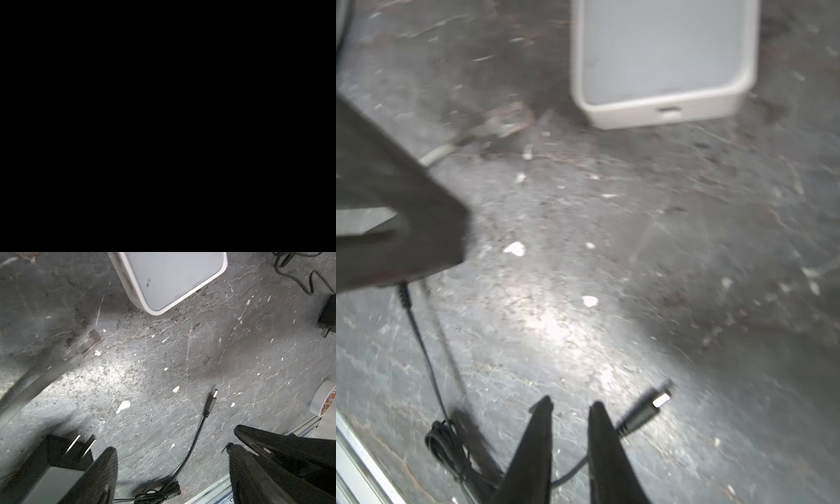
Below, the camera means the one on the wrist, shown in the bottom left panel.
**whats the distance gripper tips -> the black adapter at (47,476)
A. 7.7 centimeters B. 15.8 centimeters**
A. 7.7 centimeters

